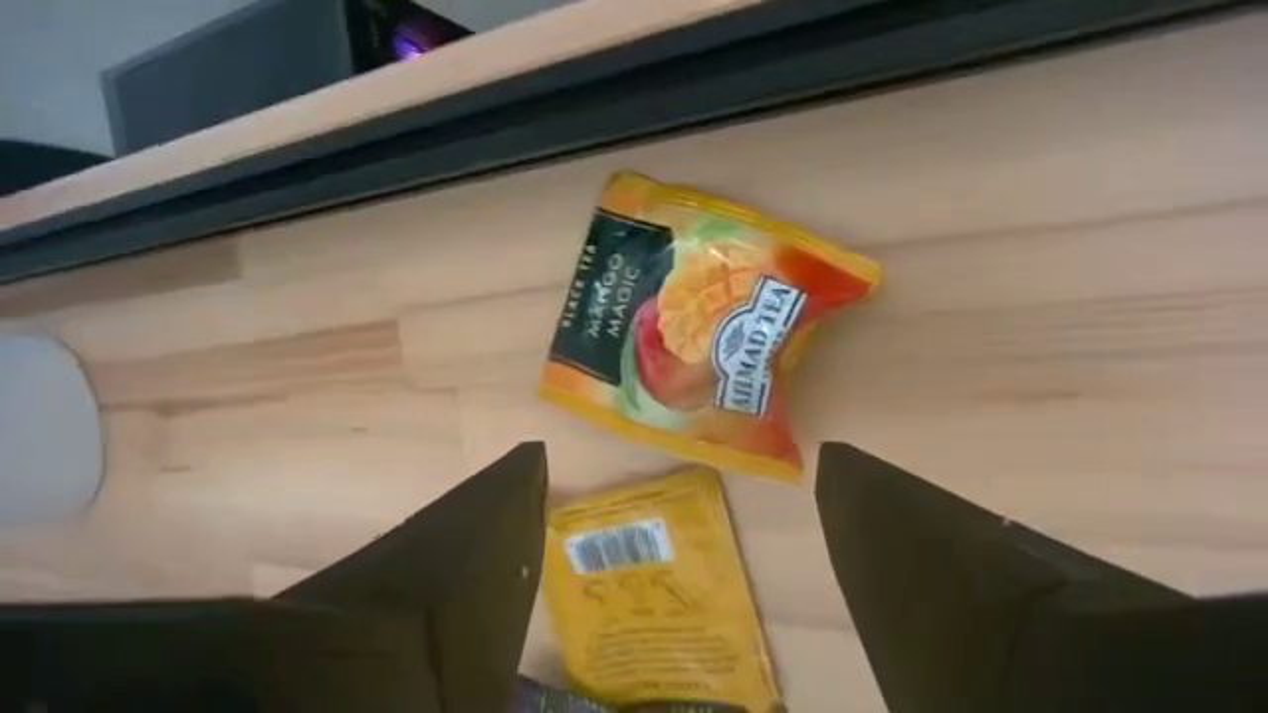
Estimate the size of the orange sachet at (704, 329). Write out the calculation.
Actual span ≈ 6.3 cm
Edge pixels: (660, 445), (751, 209)
Span in pixels = √((751 - 660)² + (445 - 209)²) = 253 px
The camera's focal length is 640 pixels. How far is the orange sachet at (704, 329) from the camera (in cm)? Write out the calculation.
Depth = focal length × actual span / span in pixels = 640 × 6.3 / 253 = 15.9 cm
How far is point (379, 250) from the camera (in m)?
0.22
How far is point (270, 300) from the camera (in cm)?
24.3
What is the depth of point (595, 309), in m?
0.17
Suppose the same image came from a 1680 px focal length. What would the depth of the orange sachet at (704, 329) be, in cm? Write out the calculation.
Depth = focal length × actual span / span in pixels = 1680 × 6.3 / 253 = 41.8 cm
